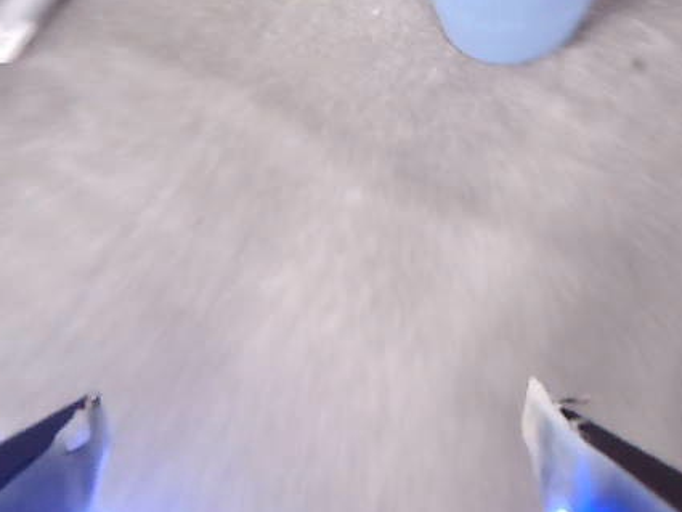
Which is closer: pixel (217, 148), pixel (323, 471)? Pixel (323, 471)
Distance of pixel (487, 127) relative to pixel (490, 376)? 9.6 cm
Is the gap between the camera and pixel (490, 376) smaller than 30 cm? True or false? True
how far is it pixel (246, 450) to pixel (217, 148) 12.5 cm
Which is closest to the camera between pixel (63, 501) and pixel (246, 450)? Pixel (63, 501)
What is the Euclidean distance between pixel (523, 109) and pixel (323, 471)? 15.6 cm
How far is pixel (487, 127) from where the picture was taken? 28.3 cm
